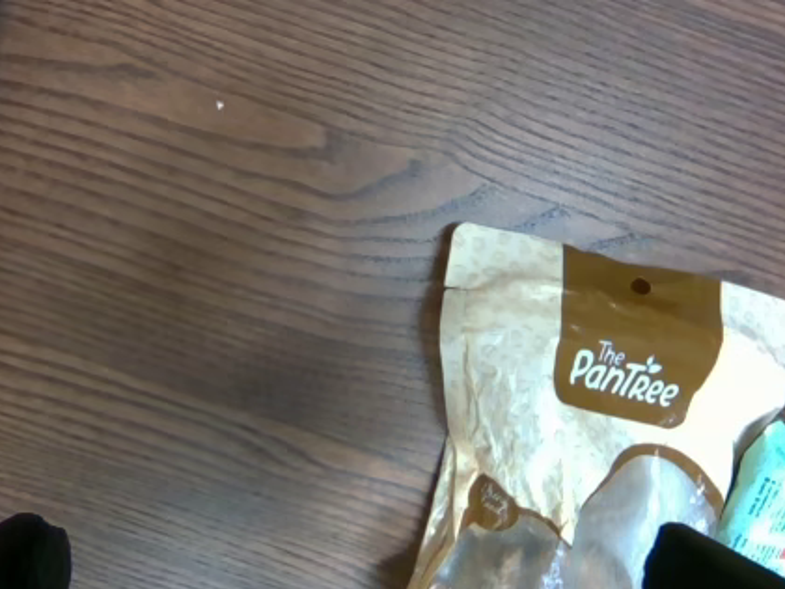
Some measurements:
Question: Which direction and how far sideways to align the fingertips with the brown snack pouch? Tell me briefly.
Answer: 10.1cm to the right, roughly.

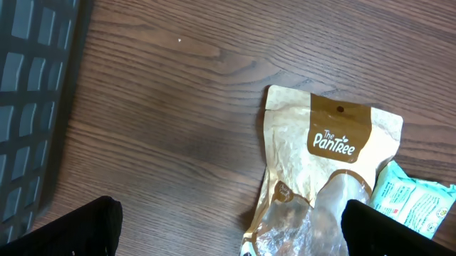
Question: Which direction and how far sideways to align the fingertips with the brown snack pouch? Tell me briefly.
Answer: 10.3cm to the right, roughly.

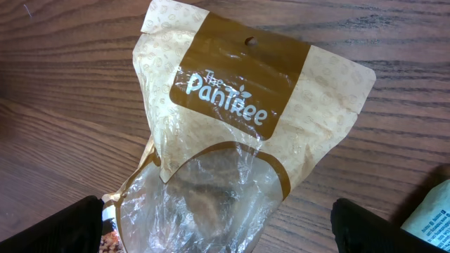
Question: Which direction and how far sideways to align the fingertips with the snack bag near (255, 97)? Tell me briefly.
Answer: 1.9cm to the right, roughly.

